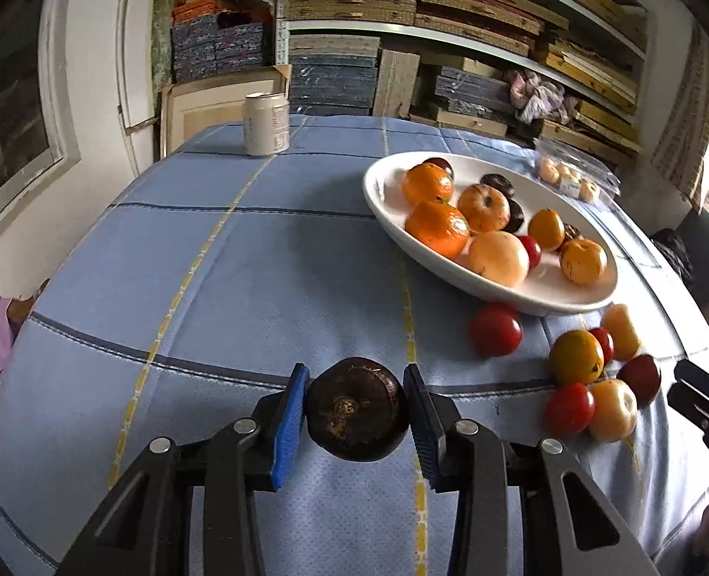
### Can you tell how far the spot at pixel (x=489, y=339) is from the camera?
15.3 centimeters.

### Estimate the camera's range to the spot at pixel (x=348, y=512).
10.1 centimeters.

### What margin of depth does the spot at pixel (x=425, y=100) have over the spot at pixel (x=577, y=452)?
111.8 centimeters.

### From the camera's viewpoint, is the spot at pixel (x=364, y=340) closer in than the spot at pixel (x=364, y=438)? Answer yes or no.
No.

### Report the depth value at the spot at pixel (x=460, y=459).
6.8 centimeters.

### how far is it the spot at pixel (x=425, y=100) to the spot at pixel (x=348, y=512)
158.8 centimeters.

